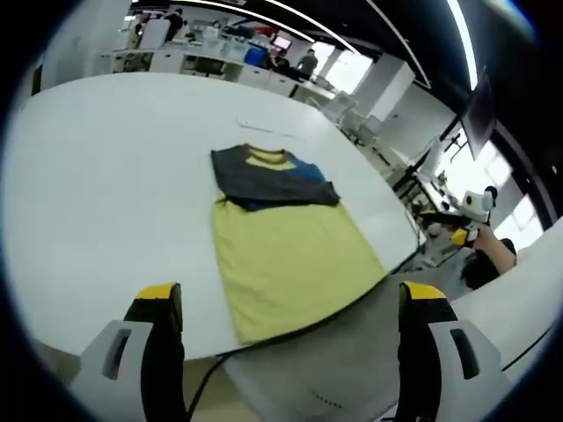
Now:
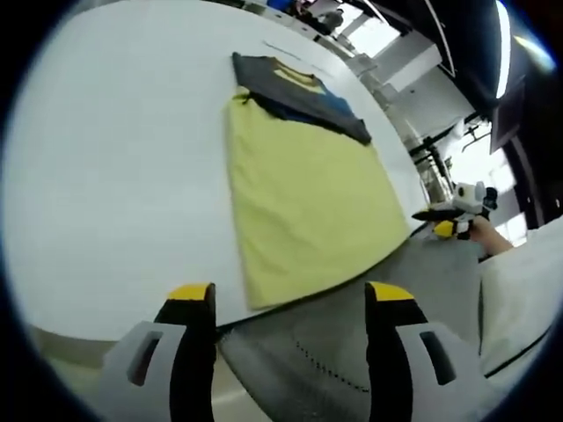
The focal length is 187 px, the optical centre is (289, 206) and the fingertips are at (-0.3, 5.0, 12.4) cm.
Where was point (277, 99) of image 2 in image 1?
[249, 195]
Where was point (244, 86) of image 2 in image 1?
[222, 190]
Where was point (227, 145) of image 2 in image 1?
[215, 243]
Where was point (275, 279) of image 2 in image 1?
[256, 327]
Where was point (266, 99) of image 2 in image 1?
[240, 199]
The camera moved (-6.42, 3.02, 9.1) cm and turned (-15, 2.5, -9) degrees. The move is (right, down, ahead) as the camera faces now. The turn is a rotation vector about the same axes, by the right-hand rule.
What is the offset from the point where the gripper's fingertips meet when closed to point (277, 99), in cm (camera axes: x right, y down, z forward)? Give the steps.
Match in image 1: (249, 195)
Lens distortion: too large to triangulate
Depth by eye ≈ 24.1 cm
Right of the camera ≈ -1.7 cm
Down from the camera ≈ -15.7 cm
Offset = (right, down, depth) - fingertips = (-1.7, -15.7, 24.1) - (-0.3, 5.0, 12.4) = (-1.4, -20.7, 11.7) cm
Between the fingers? no
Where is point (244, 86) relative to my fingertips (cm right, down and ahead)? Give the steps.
Match in image 1: (222, 190)
Lens distortion: too large to triangulate
Depth by eye ≈ 21.5 cm
Right of the camera ≈ -6.3 cm
Down from the camera ≈ -16.7 cm
Offset = (right, down, depth) - fingertips = (-6.3, -16.7, 21.5) - (-0.3, 5.0, 12.4) = (-6.0, -21.7, 9.1) cm
Between the fingers? no
